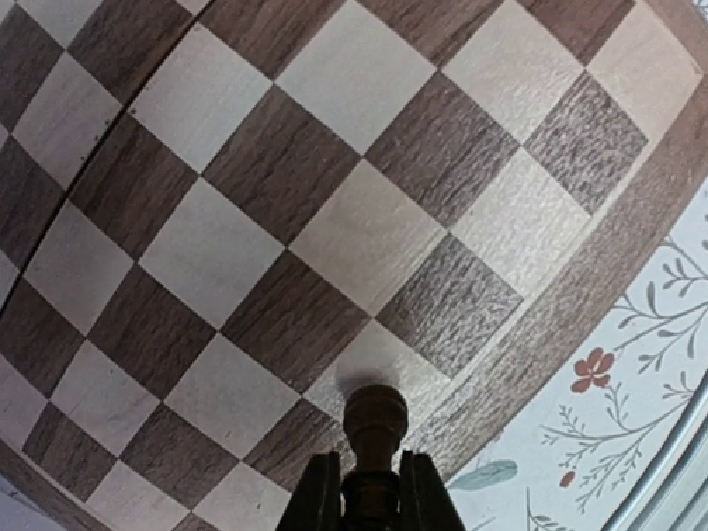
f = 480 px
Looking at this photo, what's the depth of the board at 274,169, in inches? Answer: 4.7
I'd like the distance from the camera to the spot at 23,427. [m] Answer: 0.134
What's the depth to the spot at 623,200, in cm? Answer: 12.3
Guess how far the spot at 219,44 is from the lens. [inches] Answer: 4.4
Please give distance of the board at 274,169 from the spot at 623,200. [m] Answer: 0.098
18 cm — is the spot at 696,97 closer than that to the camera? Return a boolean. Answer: True
